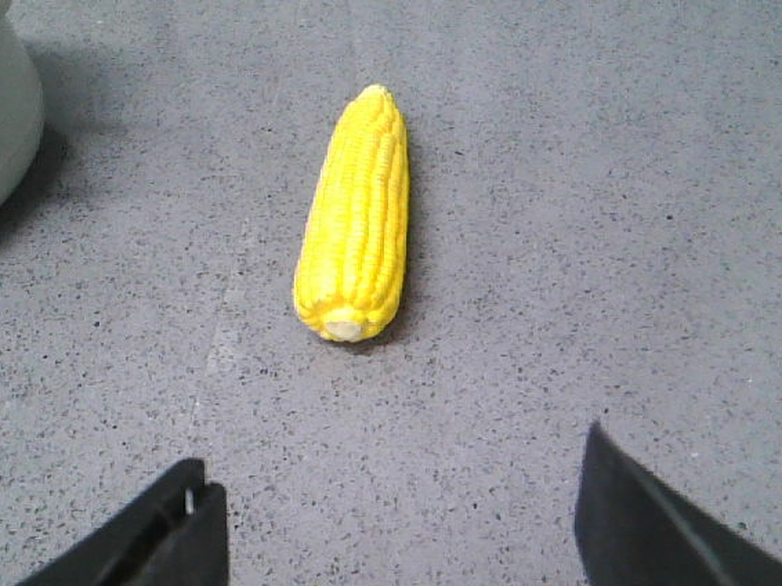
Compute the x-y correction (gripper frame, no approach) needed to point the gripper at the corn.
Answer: left by 1.7 centimeters; up by 0.2 centimeters
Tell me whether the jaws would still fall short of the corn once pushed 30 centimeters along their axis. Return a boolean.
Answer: false
